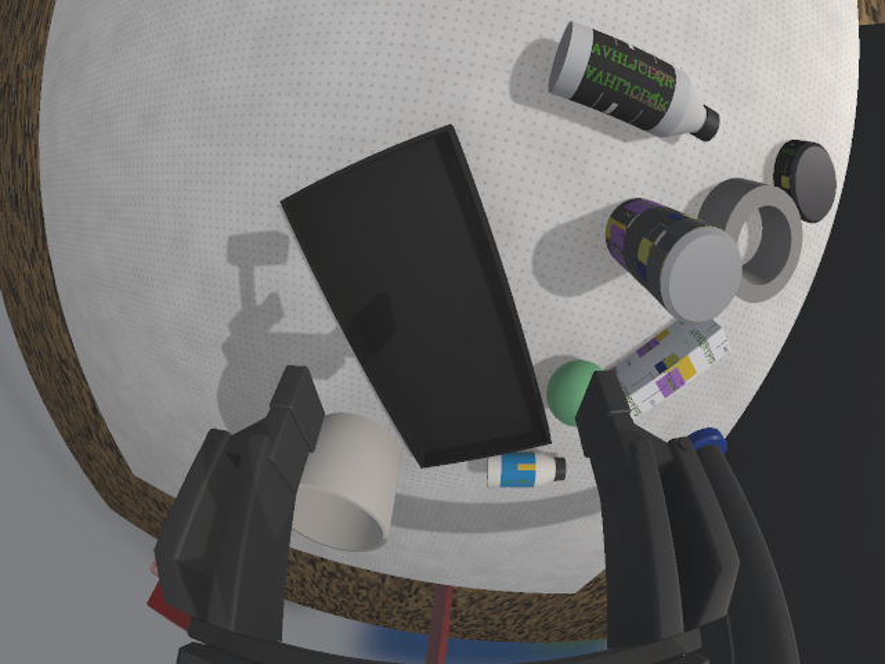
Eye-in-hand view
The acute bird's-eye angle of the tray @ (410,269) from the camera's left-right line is 70°.
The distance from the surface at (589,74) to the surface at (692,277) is 14.9 cm.
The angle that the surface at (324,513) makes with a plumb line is 3°.
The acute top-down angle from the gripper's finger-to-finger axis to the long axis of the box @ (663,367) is 44°.
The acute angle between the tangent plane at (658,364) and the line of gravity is 1°.
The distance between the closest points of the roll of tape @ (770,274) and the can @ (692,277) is 3.2 cm.
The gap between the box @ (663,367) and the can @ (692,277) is 7.5 cm.
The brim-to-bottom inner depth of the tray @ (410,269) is 2.4 cm.
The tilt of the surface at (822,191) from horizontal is 0°.
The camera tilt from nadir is 29°.
